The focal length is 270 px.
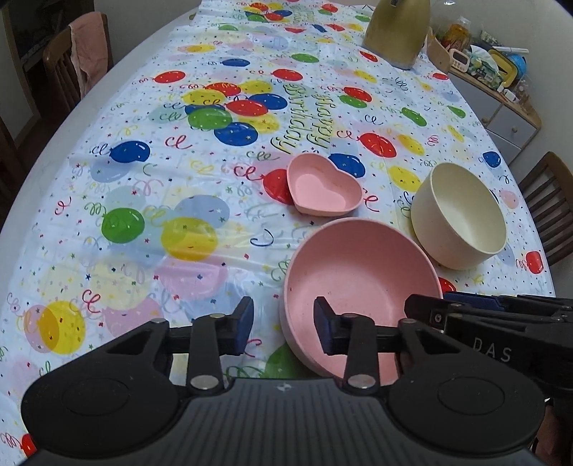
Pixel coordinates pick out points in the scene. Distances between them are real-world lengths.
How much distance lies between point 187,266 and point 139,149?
0.496ft

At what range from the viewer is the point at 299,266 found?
0.175 metres

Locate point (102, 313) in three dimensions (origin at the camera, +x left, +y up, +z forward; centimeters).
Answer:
(13.8, -5.7, 16.6)

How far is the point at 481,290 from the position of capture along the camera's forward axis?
0.757 ft

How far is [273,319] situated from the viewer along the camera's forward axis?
0.620 ft

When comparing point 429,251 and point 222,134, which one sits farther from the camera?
point 222,134

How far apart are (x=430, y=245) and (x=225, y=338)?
0.209m

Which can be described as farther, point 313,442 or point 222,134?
point 222,134

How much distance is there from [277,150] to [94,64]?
916 mm

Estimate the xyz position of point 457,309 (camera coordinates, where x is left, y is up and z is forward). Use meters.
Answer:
(-0.095, -0.038, 0.120)

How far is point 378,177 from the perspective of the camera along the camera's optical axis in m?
0.278

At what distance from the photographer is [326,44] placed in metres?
0.436

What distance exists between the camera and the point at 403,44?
438 mm

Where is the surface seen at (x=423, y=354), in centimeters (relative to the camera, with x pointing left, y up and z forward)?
(-4.2, -3.5, 6.7)

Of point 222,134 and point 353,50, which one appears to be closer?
point 222,134

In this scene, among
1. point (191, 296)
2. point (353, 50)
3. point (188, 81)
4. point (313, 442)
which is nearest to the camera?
point (313, 442)

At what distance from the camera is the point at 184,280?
0.193 m

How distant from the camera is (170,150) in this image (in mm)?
254

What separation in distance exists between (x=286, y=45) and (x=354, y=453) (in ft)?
1.862

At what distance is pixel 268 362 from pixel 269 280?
0.205 ft

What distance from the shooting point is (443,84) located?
48.1 cm

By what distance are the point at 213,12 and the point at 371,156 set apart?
22.86 inches

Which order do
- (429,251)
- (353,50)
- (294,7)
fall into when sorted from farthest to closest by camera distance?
(294,7)
(353,50)
(429,251)
